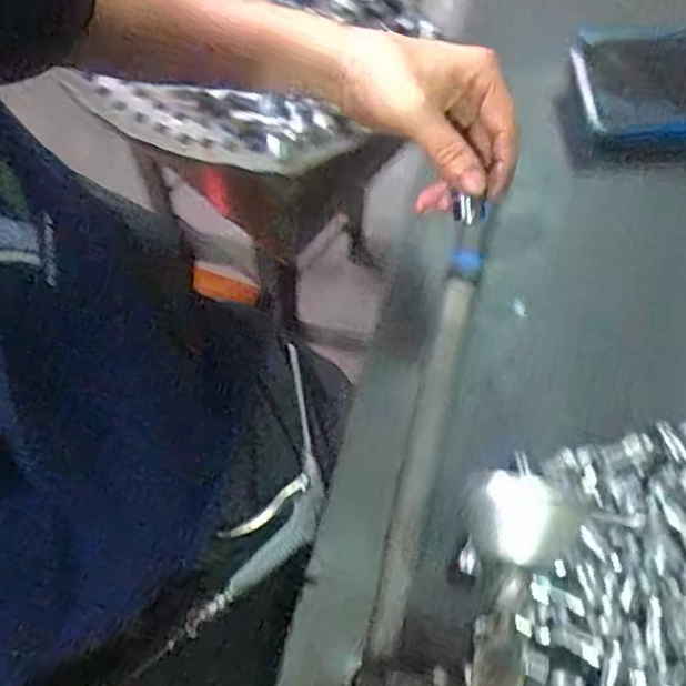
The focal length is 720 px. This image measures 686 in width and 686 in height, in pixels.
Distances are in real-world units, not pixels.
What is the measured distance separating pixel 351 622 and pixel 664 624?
18.9 cm

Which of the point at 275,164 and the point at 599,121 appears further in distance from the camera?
the point at 275,164

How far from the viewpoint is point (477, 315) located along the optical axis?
19.94 inches

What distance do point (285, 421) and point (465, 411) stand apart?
178 millimetres

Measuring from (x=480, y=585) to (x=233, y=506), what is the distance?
0.717ft

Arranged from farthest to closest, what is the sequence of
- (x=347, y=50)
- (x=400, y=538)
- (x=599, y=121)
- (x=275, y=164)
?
1. (x=275, y=164)
2. (x=599, y=121)
3. (x=400, y=538)
4. (x=347, y=50)

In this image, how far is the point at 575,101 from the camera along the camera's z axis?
555 mm

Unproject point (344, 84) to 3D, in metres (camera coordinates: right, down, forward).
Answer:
(0.001, -0.143, 0.402)

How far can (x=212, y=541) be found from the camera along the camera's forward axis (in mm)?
564

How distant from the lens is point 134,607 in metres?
0.53

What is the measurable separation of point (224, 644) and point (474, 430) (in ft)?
0.82

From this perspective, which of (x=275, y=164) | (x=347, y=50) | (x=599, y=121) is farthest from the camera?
(x=275, y=164)

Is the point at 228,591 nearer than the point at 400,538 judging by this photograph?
No

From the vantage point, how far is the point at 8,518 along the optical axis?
1.695ft

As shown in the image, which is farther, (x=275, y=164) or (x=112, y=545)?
(x=275, y=164)

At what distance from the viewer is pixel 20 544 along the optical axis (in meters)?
0.52

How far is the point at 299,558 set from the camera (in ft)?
1.90

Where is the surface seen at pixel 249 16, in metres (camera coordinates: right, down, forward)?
(-0.052, -0.182, 0.404)

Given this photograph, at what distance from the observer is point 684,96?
535mm

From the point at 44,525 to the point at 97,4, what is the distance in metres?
0.35

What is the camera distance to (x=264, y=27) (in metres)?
0.40

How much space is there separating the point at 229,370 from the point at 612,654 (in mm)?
346

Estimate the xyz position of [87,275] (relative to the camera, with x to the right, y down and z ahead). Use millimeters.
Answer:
(-196, -51, 555)
